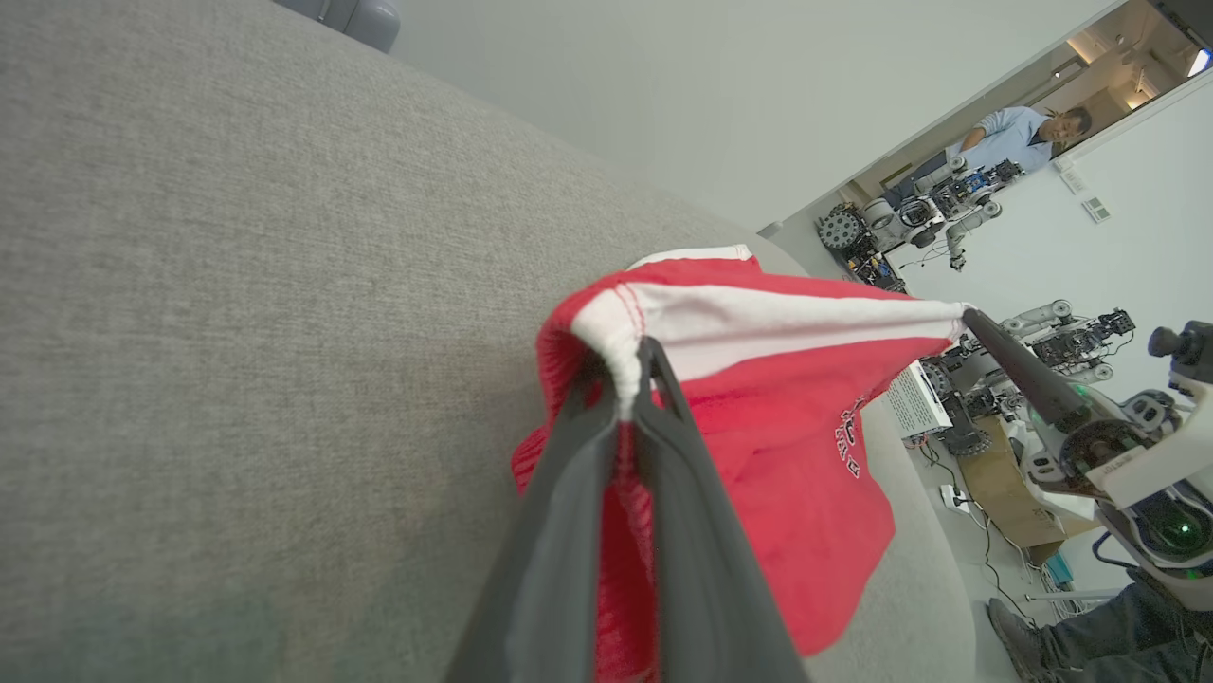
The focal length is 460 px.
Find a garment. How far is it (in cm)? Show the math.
Pixel: (1012, 124)
Endpoints: (998, 110), (998, 162)
Size in the image = 162 - 110 = 52 px
True size ~ 30.3 cm
Depth = focal length * true size / size in the image = 460 * 30.3 / 52 = 268.0 cm
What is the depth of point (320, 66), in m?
0.18
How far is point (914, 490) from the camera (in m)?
0.46
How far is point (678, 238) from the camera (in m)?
0.34
